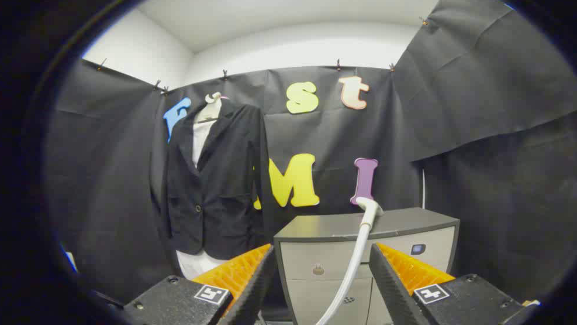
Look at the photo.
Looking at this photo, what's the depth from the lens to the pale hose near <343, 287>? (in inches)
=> about 12.5 inches
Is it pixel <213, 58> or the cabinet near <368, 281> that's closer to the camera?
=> the cabinet near <368, 281>
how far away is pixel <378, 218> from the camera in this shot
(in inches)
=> about 22.2 inches
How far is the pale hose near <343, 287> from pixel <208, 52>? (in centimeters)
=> about 247.7 centimeters
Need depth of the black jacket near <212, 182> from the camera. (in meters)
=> about 0.600 meters
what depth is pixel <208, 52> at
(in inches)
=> about 65.2 inches
